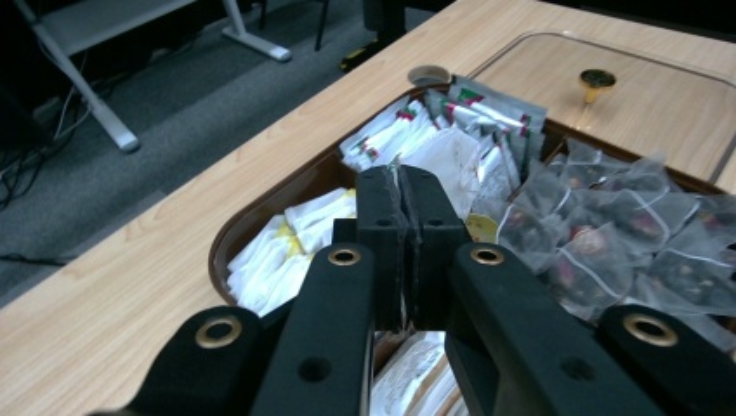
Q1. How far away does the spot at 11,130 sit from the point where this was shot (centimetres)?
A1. 117.2 centimetres.

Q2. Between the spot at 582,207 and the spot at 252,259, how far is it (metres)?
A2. 0.216 metres.

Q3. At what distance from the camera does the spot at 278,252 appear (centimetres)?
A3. 26.3 centimetres.

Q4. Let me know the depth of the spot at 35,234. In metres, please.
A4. 1.286 metres.

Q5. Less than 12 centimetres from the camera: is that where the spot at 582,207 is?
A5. No.

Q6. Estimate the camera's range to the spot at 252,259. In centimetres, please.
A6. 25.5 centimetres.

